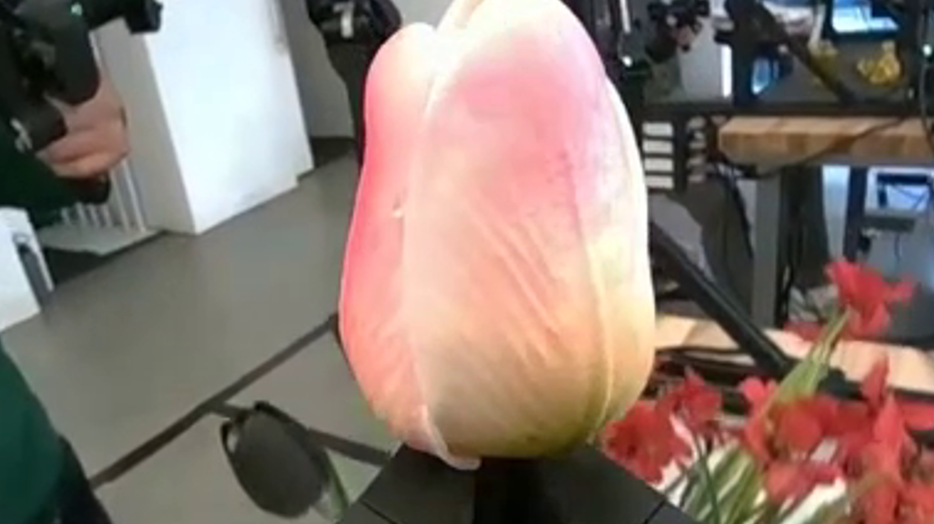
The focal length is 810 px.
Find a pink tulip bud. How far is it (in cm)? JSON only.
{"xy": [497, 226], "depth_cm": 7.7}
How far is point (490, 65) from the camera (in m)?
0.078
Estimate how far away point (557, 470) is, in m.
0.083
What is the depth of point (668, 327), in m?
0.909
